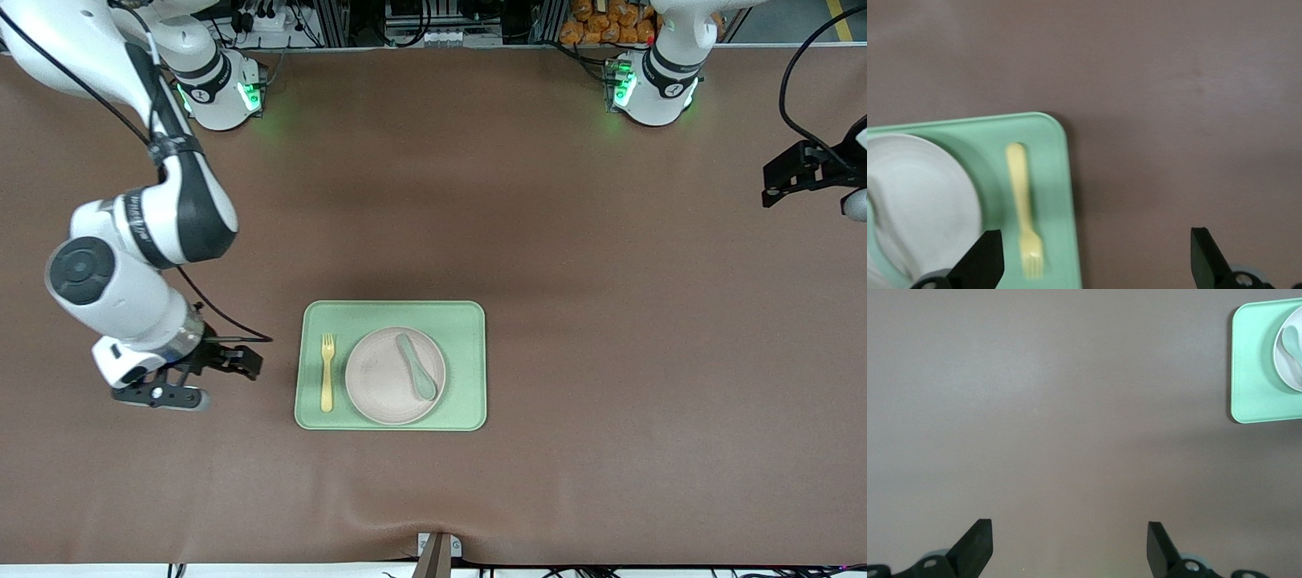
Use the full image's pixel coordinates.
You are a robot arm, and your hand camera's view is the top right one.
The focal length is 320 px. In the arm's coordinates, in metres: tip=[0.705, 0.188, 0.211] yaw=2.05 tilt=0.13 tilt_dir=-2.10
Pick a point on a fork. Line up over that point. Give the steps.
Fork: at (1024, 207)
Where the gripper would land: (1120, 166)
Gap right in the image ~ -0.112 m
Gap up in the image ~ -0.047 m
Image right, in the arm's axes = (cos(yaw), sin(yaw)) = (cos(2.05), sin(2.05)) = (-0.461, 0.887)
Image up, in the arm's axes = (-sin(yaw), cos(yaw)) = (-0.887, -0.461)
Move = gap right * image right + gap up * image up = -0.112 * (-0.461, 0.887) + (-0.047) * (-0.887, -0.461) = (0.093, -0.078) m
Goal = tip + move = (0.705, 0.188) + (0.093, -0.078) = (0.798, 0.110) m
Length of the move = sqrt(0.093**2 + (-0.078)**2) = 0.121 m
Lined up before the move (within 0.02 m)? 0.121 >= 0.02, so no
